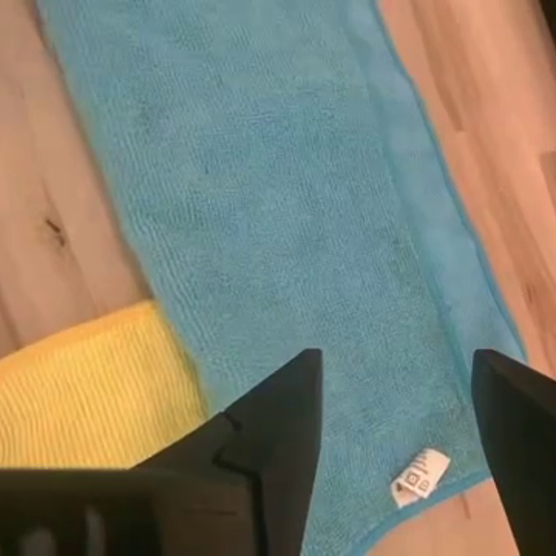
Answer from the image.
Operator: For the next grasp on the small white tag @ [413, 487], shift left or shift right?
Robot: right
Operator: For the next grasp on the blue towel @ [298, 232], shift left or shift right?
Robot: left
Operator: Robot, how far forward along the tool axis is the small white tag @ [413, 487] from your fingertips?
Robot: ~8.4 centimeters
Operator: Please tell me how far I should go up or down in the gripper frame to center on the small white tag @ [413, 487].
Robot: down: 11.3 centimeters
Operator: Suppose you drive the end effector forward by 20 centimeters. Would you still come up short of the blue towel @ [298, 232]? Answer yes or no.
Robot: no
